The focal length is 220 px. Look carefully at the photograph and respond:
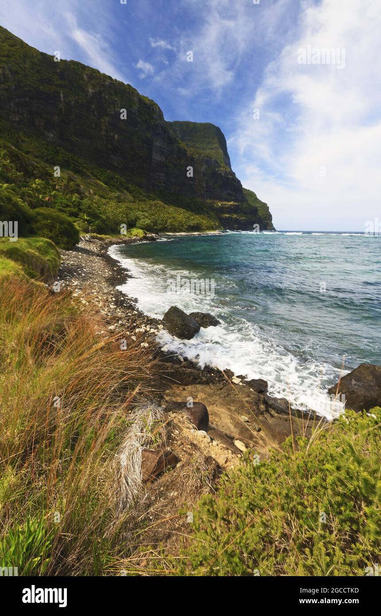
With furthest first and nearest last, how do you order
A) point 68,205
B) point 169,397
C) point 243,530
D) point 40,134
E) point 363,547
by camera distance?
point 40,134
point 68,205
point 169,397
point 243,530
point 363,547

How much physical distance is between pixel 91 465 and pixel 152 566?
2.87 ft

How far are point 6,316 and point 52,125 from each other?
343 ft

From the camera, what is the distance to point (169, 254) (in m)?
29.7

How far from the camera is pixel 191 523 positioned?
2086 mm

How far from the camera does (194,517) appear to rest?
1.86 metres

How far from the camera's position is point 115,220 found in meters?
42.0

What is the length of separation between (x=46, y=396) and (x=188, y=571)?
198 centimetres

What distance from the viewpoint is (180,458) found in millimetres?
2830

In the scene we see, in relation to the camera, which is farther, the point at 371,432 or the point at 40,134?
the point at 40,134

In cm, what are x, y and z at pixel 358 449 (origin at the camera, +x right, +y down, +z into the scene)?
(130, 109, 171)

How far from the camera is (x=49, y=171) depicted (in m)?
44.0

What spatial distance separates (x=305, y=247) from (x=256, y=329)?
54241mm

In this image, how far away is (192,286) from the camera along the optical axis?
51.1 feet

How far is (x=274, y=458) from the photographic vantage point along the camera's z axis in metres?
2.09

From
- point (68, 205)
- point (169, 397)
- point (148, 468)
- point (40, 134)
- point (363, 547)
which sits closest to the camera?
point (363, 547)

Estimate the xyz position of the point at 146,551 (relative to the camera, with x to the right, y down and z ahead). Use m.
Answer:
(-0.33, 1.87, 1.70)

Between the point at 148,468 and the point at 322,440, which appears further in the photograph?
the point at 148,468

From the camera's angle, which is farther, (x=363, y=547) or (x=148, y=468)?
(x=148, y=468)

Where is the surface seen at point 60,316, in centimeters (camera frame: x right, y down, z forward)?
(-251, 16, 427)

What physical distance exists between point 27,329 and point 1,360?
63 cm
